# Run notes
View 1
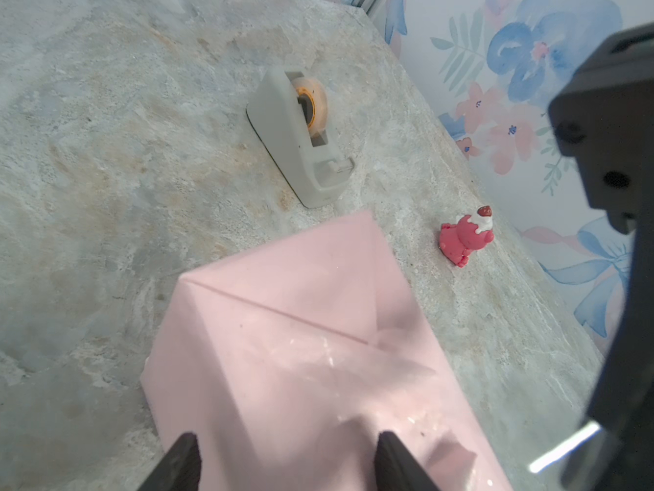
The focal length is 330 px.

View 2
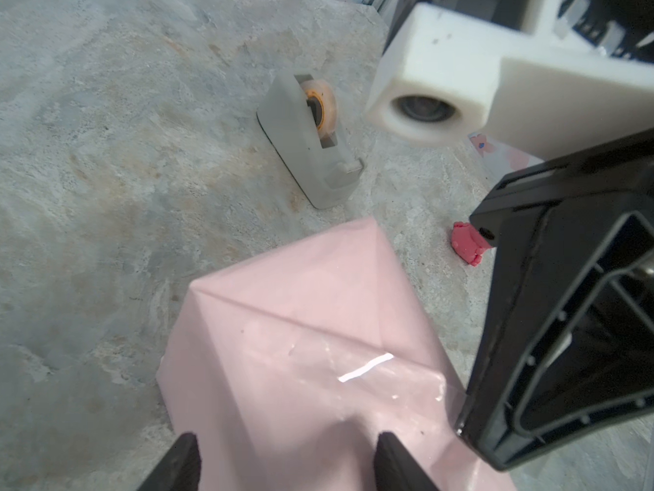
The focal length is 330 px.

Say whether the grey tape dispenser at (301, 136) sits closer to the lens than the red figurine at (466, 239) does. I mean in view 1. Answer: yes
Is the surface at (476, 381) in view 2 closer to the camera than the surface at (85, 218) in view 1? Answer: yes
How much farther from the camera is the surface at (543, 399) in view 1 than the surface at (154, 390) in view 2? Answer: 210 millimeters
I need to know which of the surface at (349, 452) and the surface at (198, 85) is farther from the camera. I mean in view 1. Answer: the surface at (198, 85)
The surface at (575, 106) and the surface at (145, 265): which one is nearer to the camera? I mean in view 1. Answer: the surface at (575, 106)
